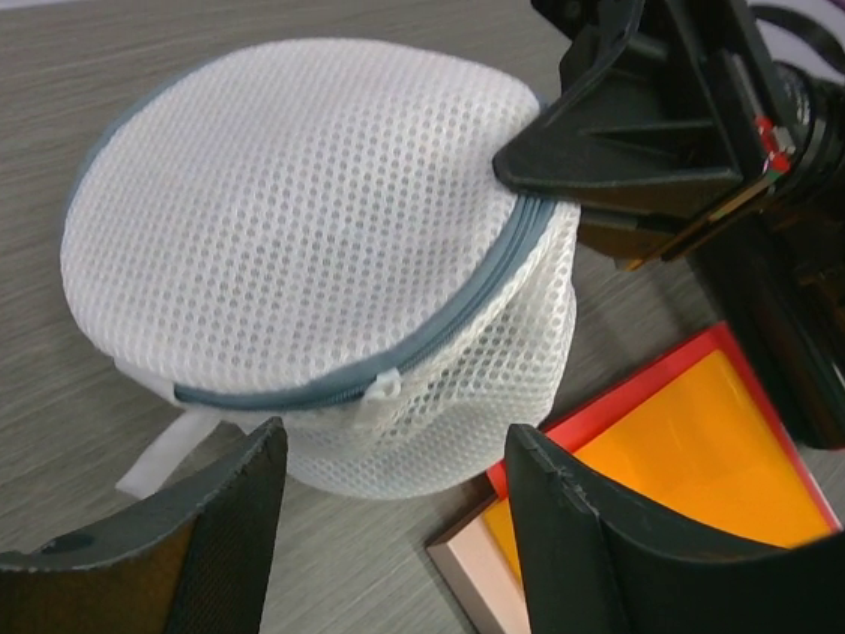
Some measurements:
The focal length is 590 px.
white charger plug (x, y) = white charger plug not found
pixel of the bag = (308, 251)
